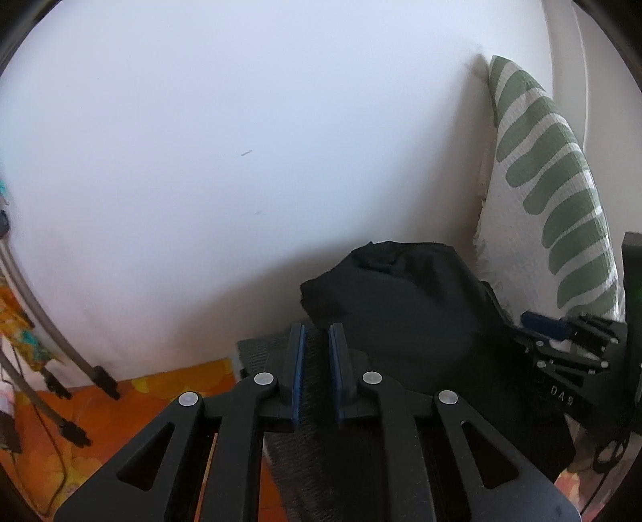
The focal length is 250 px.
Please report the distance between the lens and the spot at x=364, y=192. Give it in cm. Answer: 25.5 centimetres, roughly.
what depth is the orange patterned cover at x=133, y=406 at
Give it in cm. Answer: I'd say 19.3 centimetres.
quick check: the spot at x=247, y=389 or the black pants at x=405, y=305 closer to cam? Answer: The spot at x=247, y=389, by the look of it.
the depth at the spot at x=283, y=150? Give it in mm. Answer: About 197 millimetres.
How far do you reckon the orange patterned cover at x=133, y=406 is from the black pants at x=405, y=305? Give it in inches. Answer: 12.2 inches
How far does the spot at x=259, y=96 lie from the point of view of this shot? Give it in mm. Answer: 162 millimetres or so.
